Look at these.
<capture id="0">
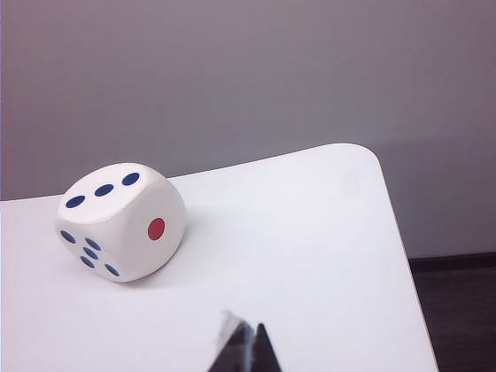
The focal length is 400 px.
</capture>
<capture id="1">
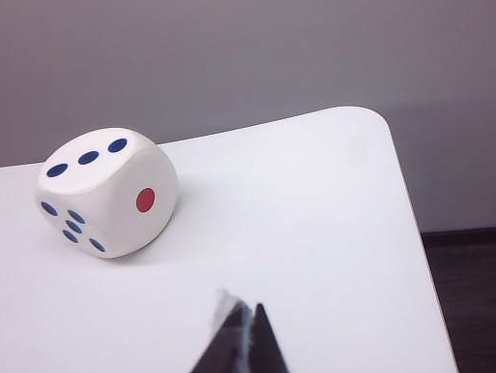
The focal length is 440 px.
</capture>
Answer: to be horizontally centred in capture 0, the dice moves right.
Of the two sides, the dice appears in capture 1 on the left.
